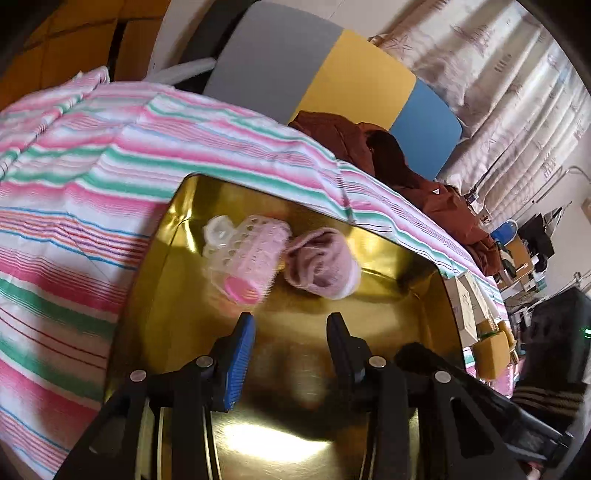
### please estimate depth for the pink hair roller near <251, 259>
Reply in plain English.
Roughly 14.3 cm from the viewpoint.

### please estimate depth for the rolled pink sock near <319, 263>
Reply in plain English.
Roughly 15.5 cm from the viewpoint.

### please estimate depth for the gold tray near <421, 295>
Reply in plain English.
Roughly 23.8 cm from the viewpoint.

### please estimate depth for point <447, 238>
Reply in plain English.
Roughly 48.2 cm from the viewpoint.

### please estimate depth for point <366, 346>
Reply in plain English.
Roughly 8.8 cm from the viewpoint.

